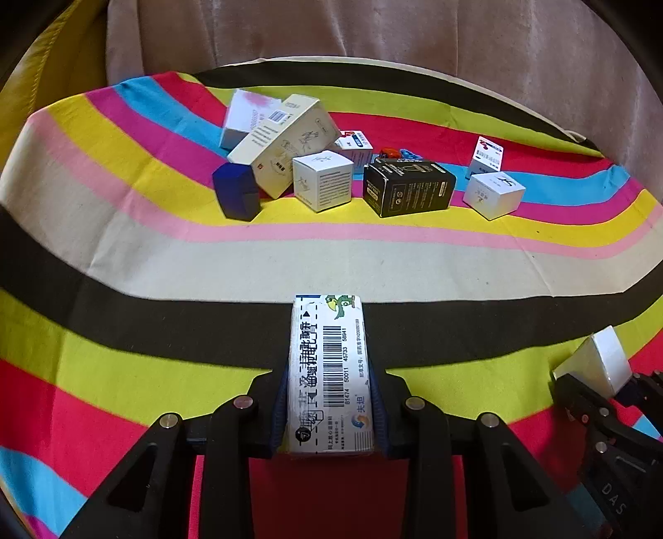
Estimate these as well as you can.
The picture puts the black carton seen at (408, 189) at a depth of 20.0 centimetres.
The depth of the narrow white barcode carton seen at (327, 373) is 9.4 centimetres.
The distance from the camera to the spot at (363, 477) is 8.9 centimetres.
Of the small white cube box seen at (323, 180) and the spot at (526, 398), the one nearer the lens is the spot at (526, 398).
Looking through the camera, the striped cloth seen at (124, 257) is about 15.2 centimetres away.
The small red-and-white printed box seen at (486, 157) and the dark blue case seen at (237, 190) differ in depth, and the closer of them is the dark blue case.
